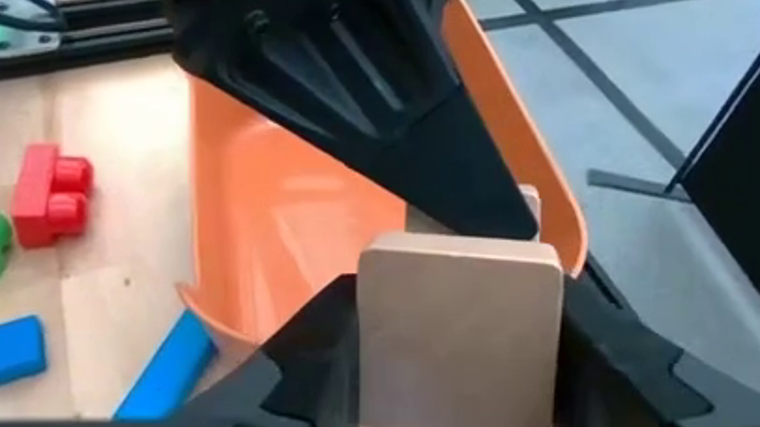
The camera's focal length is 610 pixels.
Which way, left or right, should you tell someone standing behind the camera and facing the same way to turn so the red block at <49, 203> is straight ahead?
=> Left.
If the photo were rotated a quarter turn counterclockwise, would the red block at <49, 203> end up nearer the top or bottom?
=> Bottom.
